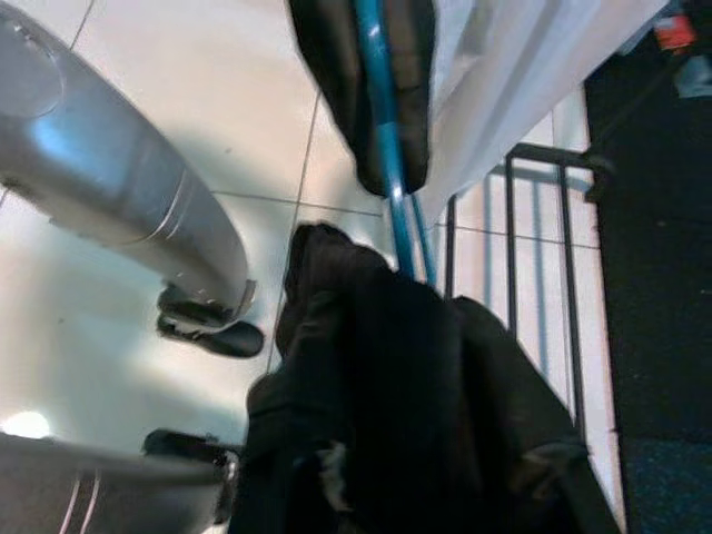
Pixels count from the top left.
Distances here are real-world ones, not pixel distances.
- Measure the spot at (x=142, y=122) to the spot at (x=307, y=175), straight line. A rough figure will do.
- 627 millimeters.
- Measure the spot at (x=138, y=120) to the spot at (x=147, y=405), straight line. A rough figure will do.
- 575 millimeters.
- Measure the spot at (x=265, y=328) to the spot at (x=374, y=223), straight line. A rough figure will do.
- 285 millimeters.
- what depth is the spot at (x=138, y=120) at
A rough figure will do.
- 285 millimeters.
- What depth would a depth sensor at the camera report for the spot at (x=147, y=405)? A rough figure will do.
- 722 millimeters.
